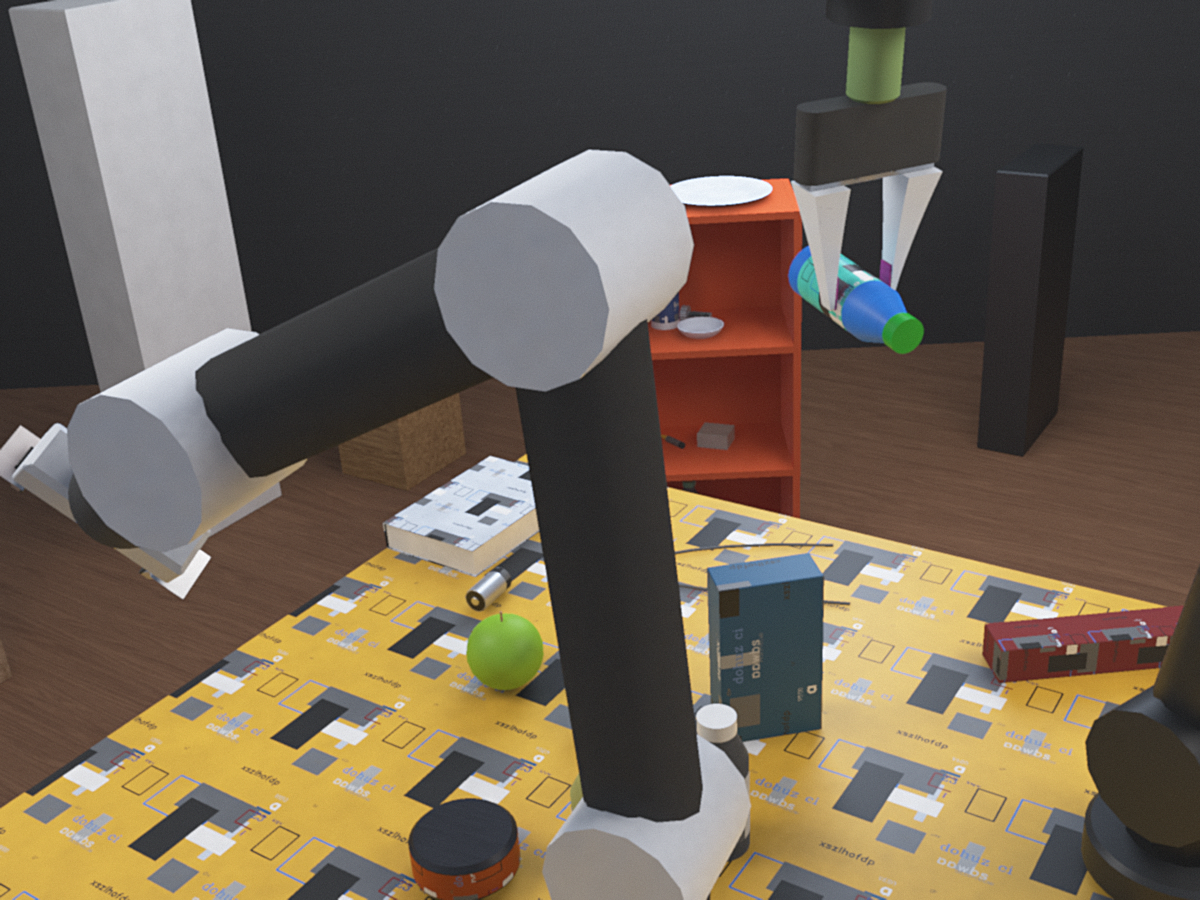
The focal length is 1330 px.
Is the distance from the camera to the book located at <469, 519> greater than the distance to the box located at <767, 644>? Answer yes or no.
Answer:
Yes.
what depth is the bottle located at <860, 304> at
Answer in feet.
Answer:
About 3.5 feet.
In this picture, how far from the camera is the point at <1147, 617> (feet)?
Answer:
About 4.0 feet.
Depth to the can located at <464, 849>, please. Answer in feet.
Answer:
About 3.3 feet.
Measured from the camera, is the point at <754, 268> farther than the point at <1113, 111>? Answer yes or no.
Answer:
No.
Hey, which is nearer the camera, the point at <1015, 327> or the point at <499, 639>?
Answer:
The point at <499, 639>.
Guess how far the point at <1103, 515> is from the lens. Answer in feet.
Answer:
About 10.7 feet.
